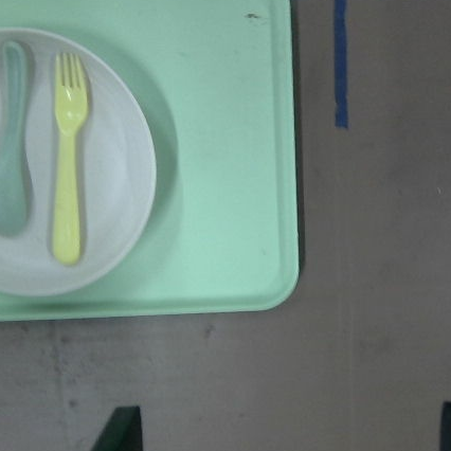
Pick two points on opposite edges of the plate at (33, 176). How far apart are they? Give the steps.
Physical size ~ 20.4 cm
Edge pixels: (33, 30), (33, 295)
Apparent size = 295 - 30 = 265 px
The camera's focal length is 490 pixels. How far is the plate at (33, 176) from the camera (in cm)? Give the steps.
Distance from the camera = focal length * physical size / apparent size = 490 * 20.4 / 265 = 37.7 cm
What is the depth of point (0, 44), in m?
0.363
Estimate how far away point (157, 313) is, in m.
0.406
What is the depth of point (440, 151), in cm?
39.4
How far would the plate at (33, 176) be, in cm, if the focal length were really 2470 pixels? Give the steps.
Distance from the camera = focal length * physical size / apparent size = 2470 * 20.4 / 265 = 190.1 cm
